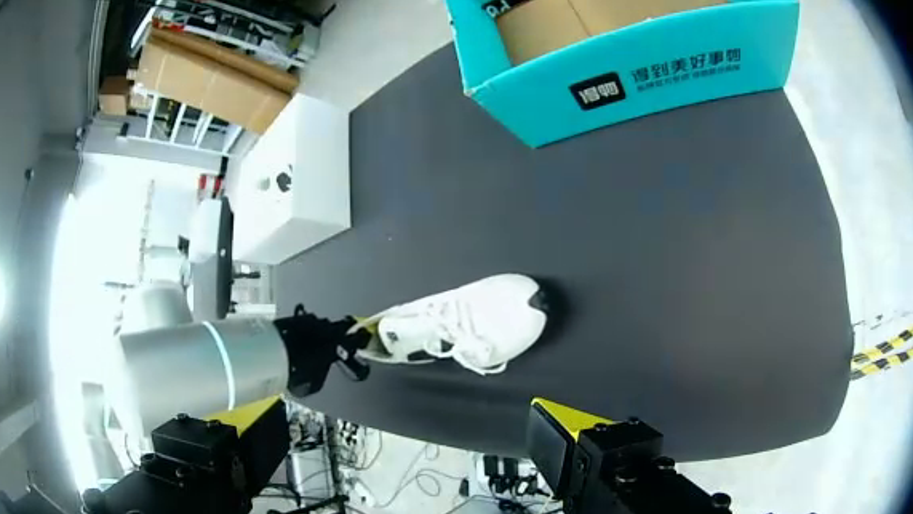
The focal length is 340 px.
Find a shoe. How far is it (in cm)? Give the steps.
Position in the image: (480, 324)
Opposite edges: (442, 293), (464, 367)
Apparent size = √((464 - 442)² + (367 - 293)²) = 77 px
Actual size ≈ 9.3 cm
Depth = focal length · actual size / apparent size = 340 · 9.3 / 77 = 41.1 cm
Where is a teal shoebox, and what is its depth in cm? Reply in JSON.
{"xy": [625, 63], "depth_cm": 22.2}
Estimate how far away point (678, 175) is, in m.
0.279
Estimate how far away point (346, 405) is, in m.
0.673
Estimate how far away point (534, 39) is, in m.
0.392
